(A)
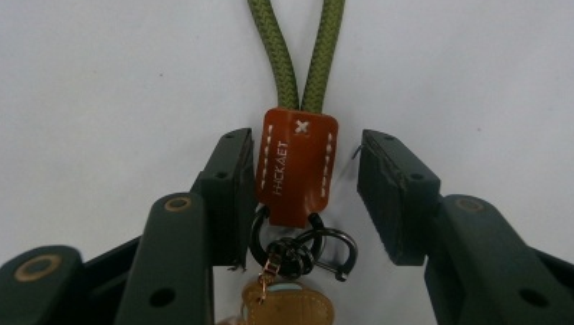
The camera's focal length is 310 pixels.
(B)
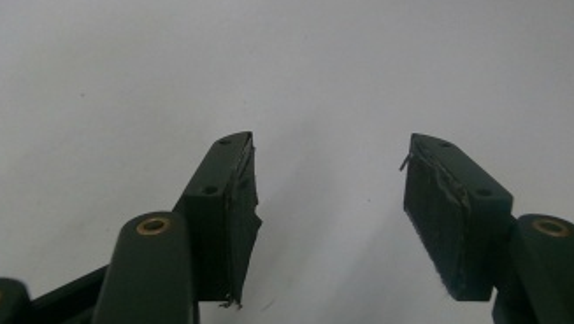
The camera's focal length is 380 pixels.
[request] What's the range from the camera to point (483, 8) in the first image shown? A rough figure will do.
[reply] roughly 110 millimeters
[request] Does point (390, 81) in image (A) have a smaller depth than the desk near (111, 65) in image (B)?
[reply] yes
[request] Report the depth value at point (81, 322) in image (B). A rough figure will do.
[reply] roughly 69 millimeters
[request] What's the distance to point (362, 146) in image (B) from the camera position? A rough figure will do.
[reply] roughly 156 millimeters
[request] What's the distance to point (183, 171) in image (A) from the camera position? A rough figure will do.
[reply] roughly 113 millimeters
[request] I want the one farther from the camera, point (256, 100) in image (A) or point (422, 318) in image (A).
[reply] point (422, 318) in image (A)
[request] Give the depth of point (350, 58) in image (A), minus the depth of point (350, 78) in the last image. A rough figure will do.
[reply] -55 millimeters
